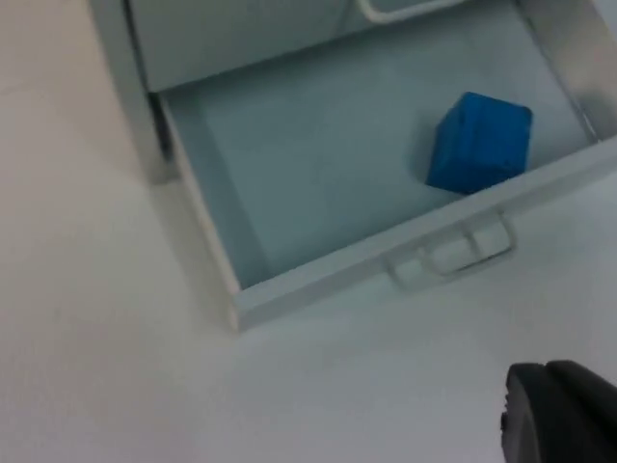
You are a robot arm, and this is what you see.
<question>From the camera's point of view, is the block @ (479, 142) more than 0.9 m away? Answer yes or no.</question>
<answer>No</answer>
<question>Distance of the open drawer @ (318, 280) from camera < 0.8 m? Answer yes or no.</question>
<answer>Yes</answer>
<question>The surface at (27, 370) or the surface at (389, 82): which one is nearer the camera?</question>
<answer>surface at (27, 370)</answer>
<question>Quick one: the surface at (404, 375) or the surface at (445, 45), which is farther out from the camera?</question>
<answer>surface at (445, 45)</answer>
